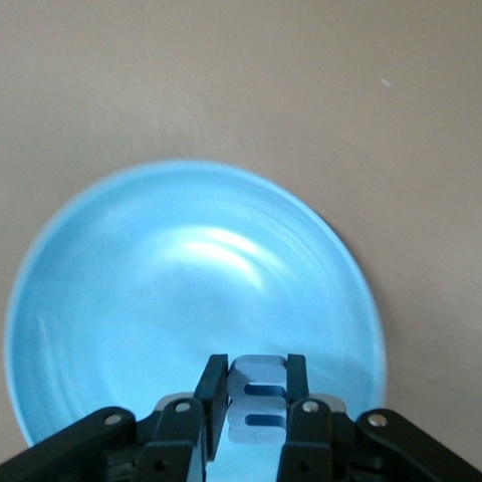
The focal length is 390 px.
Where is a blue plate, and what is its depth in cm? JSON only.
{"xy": [180, 261], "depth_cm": 21.7}
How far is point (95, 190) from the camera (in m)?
0.203
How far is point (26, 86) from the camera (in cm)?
23.2
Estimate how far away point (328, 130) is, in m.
0.212
